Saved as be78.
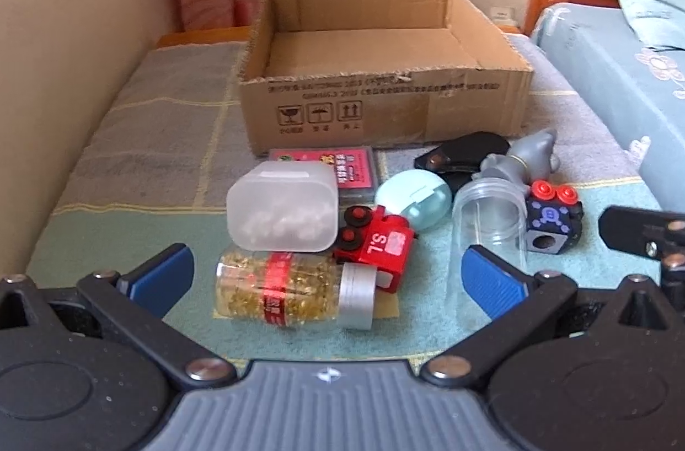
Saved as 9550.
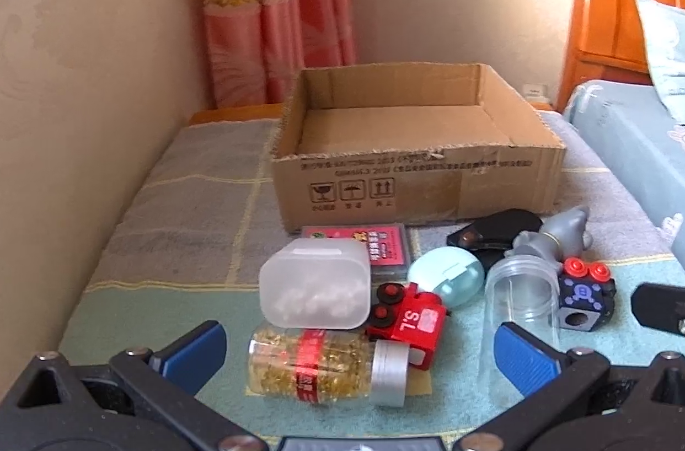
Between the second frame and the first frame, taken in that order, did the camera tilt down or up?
Down
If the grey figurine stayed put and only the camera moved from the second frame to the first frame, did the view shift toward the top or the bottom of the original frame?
The bottom
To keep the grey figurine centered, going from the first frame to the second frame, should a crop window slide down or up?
Down
